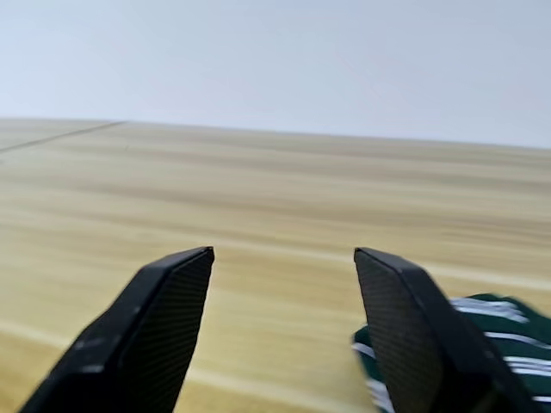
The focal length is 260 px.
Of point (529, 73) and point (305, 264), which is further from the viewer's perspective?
point (529, 73)

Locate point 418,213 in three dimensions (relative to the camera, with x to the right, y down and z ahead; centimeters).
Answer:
(16.9, -1.1, 31.5)

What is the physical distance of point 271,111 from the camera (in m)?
0.567

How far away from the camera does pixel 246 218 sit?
0.983 feet

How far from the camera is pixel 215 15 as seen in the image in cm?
49.4

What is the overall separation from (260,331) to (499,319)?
15.6cm

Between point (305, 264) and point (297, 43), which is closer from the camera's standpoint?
point (305, 264)

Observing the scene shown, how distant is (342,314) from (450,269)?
0.117 m

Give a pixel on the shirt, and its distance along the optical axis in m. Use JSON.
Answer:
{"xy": [516, 319], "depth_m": 0.168}

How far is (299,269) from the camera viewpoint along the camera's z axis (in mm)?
229

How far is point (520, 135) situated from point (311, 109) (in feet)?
1.329

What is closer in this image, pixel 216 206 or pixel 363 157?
pixel 216 206

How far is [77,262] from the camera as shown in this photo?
0.230 meters

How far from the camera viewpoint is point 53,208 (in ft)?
1.016

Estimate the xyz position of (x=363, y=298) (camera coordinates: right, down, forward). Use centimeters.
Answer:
(3.1, 2.7, 9.4)

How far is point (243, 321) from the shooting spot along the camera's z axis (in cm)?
18.1

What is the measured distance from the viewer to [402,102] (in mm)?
505

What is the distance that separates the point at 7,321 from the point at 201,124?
550mm
